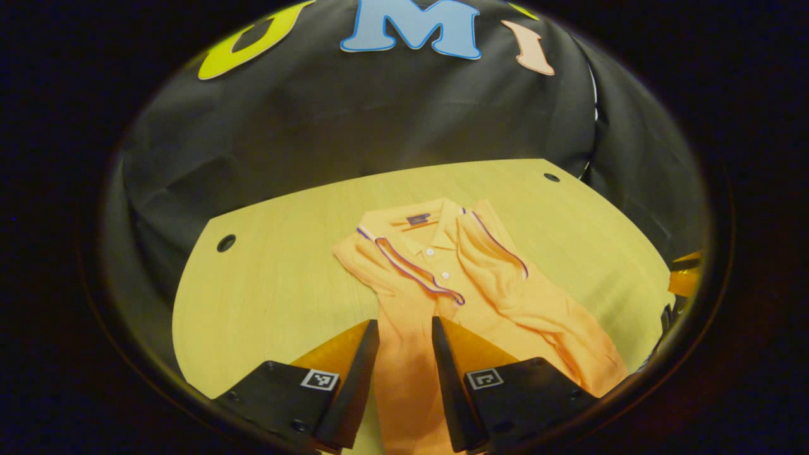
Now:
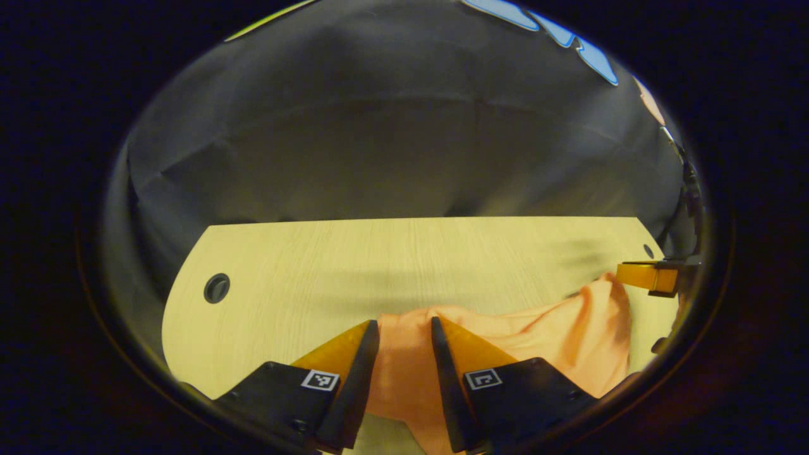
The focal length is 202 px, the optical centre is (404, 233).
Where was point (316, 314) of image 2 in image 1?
[289, 229]
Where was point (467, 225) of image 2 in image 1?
[370, 180]
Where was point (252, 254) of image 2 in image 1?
[250, 219]
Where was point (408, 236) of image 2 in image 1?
[335, 190]
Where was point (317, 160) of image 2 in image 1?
[282, 159]
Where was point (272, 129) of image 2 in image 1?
[256, 146]
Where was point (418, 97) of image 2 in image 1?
[325, 118]
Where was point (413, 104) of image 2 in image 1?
[323, 122]
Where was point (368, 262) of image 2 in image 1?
[314, 204]
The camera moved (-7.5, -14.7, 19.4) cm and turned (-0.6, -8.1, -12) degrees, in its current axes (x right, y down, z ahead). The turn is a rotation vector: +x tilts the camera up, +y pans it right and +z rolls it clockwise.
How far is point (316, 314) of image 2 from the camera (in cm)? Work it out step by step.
In image 1: (289, 229)
Lens distortion: too large to triangulate
Estimated depth ≈ 17.9 cm
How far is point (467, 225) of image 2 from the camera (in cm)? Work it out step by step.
In image 1: (370, 180)
Lens distortion: too large to triangulate
Estimated depth ≈ 28.4 cm
